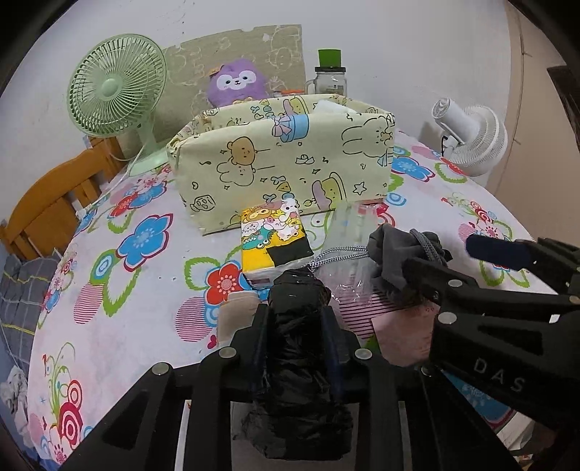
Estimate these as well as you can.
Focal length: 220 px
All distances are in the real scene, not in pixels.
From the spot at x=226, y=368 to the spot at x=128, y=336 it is 5.4 inches.
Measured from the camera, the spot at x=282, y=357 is 3.9 inches away.
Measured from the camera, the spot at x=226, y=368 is 2.7 inches away.
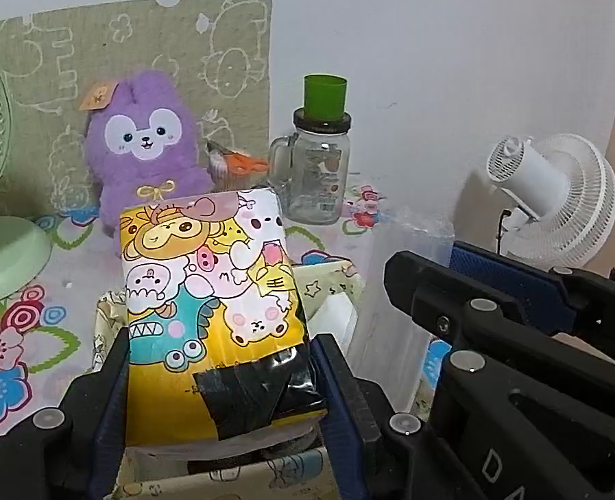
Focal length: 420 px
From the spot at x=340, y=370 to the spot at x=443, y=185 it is 31.0 inches.
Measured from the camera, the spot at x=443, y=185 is 32.3 inches away.
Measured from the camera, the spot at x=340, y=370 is 3.9 inches away.
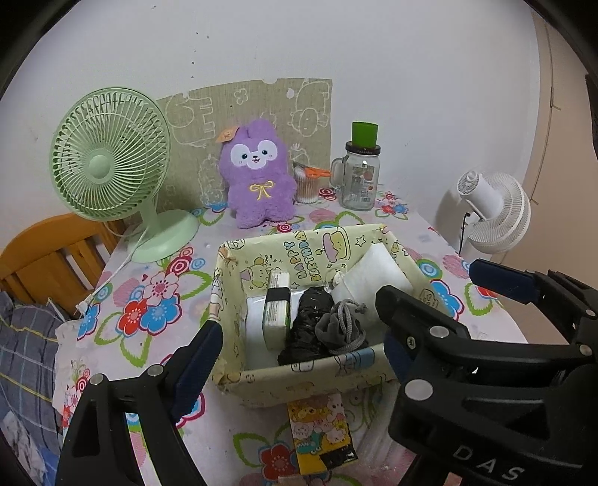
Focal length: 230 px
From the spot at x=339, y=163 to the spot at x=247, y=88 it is 10.1 inches.
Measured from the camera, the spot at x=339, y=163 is 17.4 inches away.
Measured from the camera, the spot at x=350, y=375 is 5.8 inches away.
